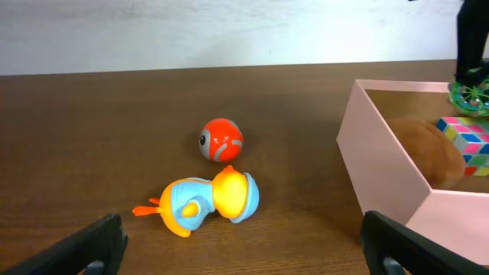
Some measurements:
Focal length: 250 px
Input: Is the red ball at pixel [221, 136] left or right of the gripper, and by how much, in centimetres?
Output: left: 2.9
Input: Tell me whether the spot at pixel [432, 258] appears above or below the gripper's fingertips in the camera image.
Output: below
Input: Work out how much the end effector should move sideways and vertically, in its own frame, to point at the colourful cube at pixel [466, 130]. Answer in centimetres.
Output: right: 28.0 and down: 5.5
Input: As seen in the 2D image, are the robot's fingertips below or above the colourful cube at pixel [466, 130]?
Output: below
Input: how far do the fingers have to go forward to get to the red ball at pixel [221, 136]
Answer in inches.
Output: 8.2
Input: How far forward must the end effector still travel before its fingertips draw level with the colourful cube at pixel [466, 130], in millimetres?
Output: 213
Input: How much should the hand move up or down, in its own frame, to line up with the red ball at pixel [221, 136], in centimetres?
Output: down: 6.3
